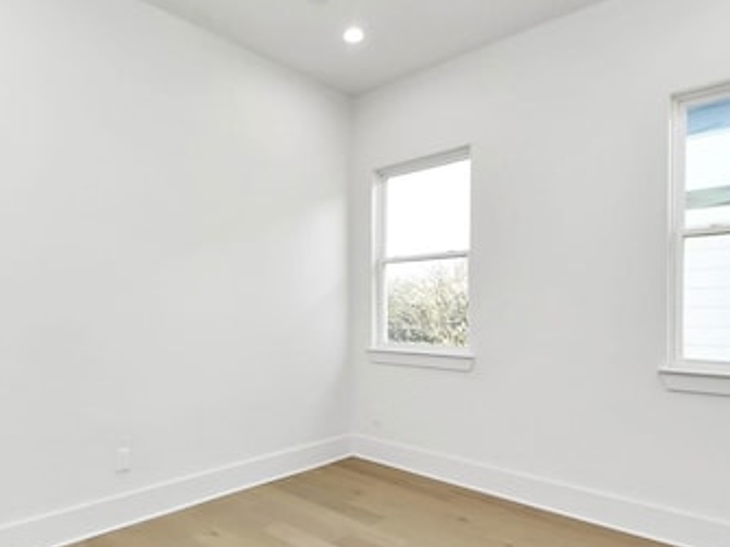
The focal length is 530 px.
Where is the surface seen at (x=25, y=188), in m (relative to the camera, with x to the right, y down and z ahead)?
(-1.61, -0.39, 2.38)

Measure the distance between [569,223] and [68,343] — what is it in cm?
277

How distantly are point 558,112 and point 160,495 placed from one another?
3.13 m

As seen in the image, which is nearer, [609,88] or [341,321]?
[609,88]

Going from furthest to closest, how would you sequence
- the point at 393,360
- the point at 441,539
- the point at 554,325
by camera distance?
1. the point at 393,360
2. the point at 554,325
3. the point at 441,539

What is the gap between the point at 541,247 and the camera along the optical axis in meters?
3.28

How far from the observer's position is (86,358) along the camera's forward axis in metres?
2.57

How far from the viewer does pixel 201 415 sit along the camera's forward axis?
307 cm

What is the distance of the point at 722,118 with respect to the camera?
2884mm

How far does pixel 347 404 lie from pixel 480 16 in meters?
2.75

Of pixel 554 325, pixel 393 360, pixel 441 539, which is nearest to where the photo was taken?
pixel 441 539

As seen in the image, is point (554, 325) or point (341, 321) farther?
point (341, 321)

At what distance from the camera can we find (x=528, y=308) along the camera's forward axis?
10.8ft

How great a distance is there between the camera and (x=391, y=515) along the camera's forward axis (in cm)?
293

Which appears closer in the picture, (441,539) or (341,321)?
(441,539)

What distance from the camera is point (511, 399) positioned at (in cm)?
332

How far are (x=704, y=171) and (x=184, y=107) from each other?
2.78 metres

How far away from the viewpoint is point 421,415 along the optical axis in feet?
12.2

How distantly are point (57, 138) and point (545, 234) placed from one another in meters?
2.69

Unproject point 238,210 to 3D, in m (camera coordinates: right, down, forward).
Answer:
(-0.83, -0.39, 3.37)

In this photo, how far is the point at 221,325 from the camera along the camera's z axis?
10.6 ft

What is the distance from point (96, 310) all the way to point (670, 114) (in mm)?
3076

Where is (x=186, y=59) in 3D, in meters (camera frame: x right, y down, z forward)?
(-1.07, -1.24, 3.11)
